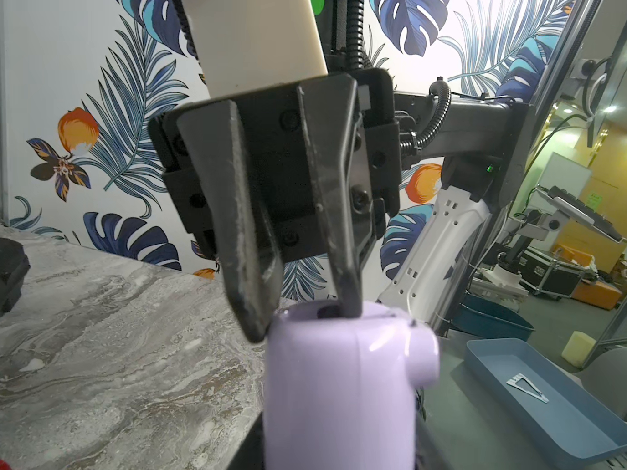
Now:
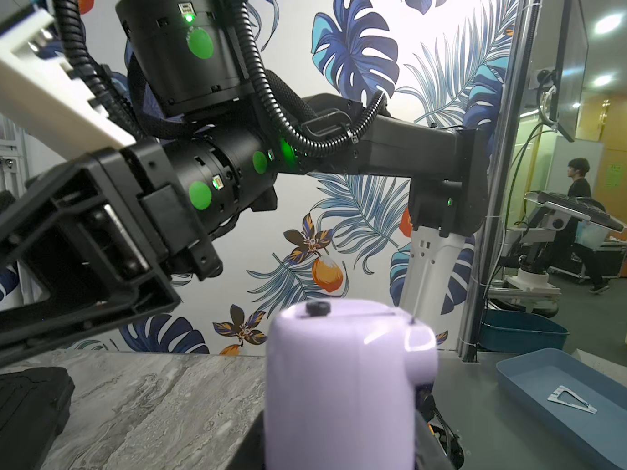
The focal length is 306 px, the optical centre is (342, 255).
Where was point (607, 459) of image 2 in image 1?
[555, 441]
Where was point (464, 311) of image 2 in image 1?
[445, 288]
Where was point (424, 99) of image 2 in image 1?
[464, 57]
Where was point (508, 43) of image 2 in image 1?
[563, 22]
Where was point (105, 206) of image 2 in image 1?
moved
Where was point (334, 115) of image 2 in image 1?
moved
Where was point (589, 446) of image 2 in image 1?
[541, 428]
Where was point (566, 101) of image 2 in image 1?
[607, 96]
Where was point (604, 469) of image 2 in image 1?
[550, 450]
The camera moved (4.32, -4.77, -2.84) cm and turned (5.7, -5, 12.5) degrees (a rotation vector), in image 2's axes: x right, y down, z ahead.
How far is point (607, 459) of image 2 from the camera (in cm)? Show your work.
In image 1: (555, 441)
Lens distortion: small, but non-square pixels can throw off triangulation
Estimated depth ≈ 46.8 cm
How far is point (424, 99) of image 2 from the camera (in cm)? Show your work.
In image 1: (464, 57)
Lens distortion: small, but non-square pixels can throw off triangulation
Estimated depth ≈ 65.8 cm
